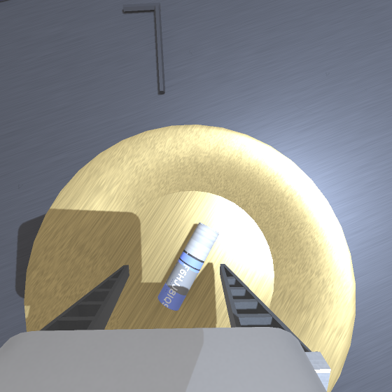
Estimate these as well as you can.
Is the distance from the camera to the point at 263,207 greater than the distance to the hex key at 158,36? No.
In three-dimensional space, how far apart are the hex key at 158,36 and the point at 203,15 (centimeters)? 4.3 centimeters.
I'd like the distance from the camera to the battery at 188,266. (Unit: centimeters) 11.8 centimeters.
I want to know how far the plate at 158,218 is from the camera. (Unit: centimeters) 13.6 centimeters.
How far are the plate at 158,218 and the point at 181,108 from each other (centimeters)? 8.3 centimeters.
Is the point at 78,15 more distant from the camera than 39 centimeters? No.
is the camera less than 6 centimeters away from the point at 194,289 No.
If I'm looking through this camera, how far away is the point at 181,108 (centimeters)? 15.4 centimeters.
